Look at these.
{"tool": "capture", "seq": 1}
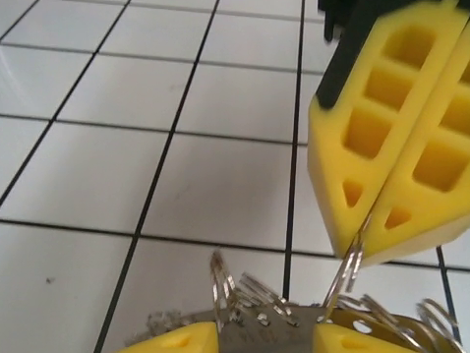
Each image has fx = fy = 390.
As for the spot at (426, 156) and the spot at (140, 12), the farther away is the spot at (140, 12).
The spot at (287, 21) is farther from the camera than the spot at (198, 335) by 14.2 inches.
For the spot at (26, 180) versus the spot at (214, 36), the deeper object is the spot at (214, 36).
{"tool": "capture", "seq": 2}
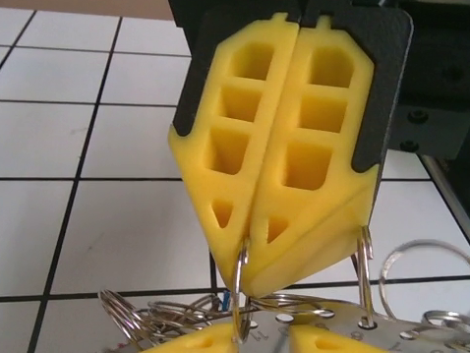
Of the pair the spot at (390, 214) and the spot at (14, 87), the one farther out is the spot at (14, 87).
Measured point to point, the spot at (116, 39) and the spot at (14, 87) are 5.3 inches apart.
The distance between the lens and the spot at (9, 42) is 17.4 inches.
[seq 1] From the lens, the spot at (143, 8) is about 18.0 inches away.
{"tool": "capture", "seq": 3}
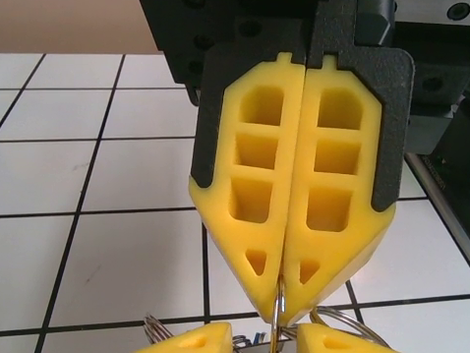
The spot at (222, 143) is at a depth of 3.8 inches.
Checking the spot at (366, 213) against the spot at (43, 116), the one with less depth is the spot at (366, 213).
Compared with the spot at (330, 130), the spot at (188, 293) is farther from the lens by 6.6 inches.
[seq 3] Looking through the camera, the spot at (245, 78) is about 4.0 inches away.
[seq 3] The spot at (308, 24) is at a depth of 4.2 inches.
